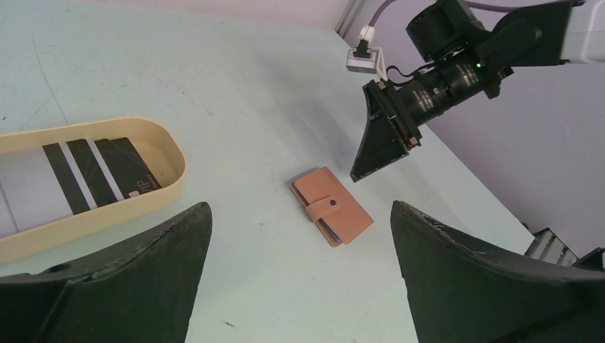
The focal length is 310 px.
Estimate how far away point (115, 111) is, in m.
0.38
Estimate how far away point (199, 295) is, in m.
0.29
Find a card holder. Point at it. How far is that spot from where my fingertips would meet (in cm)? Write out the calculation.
Where the fingertips would meet: pixel (300, 209), depth: about 14.9 cm
Card holder: pixel (337, 214), depth: about 40.1 cm
Forward = object depth - fingertip depth = 40.1 - 14.9 = 25.2 cm
Right of the fingertips: about 4.5 cm
Down from the fingertips: about 3.6 cm
Total distance = sqrt(forward^2 + right^2 + down^2) = sqrt(25.2^2 + 4.5^2 + 3.6^2) = 25.9 cm
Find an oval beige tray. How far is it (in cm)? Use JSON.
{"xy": [152, 139], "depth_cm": 34.8}
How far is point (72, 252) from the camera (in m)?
0.26
